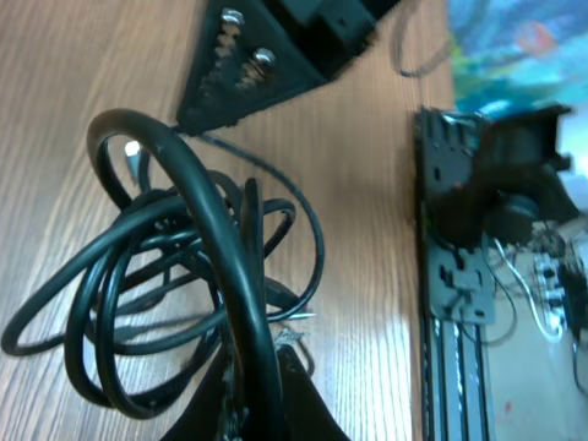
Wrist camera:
How far back from the lens is the black rail located at (453, 380)? Round it. ~15 inches
How far does the point at (281, 338) sit from the black rail located at (453, 380)? Round it. ~6 inches
The point at (23, 232) and the point at (479, 203): distance? Round it. ~15 inches
